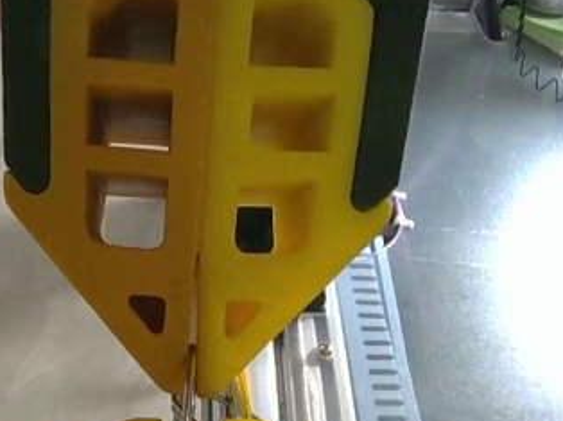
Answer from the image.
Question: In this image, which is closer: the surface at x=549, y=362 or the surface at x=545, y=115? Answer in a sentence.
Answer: Between the surface at x=549, y=362 and the surface at x=545, y=115, the one closer to the camera is the surface at x=549, y=362.

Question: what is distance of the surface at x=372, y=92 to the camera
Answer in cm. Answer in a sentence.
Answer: The camera's distance to the surface at x=372, y=92 comes out to 8.9cm.

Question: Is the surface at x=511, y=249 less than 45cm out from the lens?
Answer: No.

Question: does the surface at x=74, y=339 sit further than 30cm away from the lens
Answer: Yes.

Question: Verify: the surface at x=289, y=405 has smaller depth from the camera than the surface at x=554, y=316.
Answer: Yes.

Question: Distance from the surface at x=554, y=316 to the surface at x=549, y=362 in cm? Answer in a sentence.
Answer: As the crow flies, the surface at x=549, y=362 to the surface at x=554, y=316 is 4.0cm.

